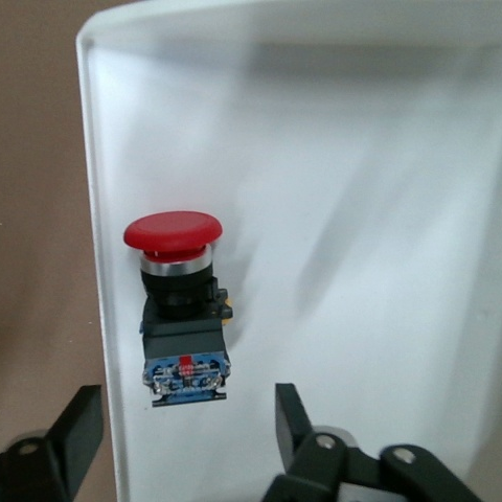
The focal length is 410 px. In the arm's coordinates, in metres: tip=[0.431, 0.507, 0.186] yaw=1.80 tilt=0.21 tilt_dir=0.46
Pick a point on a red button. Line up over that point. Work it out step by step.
Red button: pixel (180, 304)
Where the gripper would land: (188, 307)
Offset right in the image ≈ -0.005 m
Offset up in the image ≈ 0.002 m
Image right, in the arm's axes = (cos(yaw), sin(yaw)) = (cos(1.80), sin(1.80)) = (-0.227, 0.974)
Image up, in the arm's axes = (-sin(yaw), cos(yaw)) = (-0.974, -0.227)
Move = offset right × image right + offset up × image up = -0.005 × (-0.227, 0.974) + 0.002 × (-0.974, -0.227) = (-0.001, -0.005) m
New position = tip + move = (0.431, 0.507) + (-0.001, -0.005) = (0.430, 0.502) m
Distance to move = √((-0.001)² + (-0.005)²) = 0.005 m
Lined up before moving (within 0.02 m)? 0.005 < 0.02, so yes
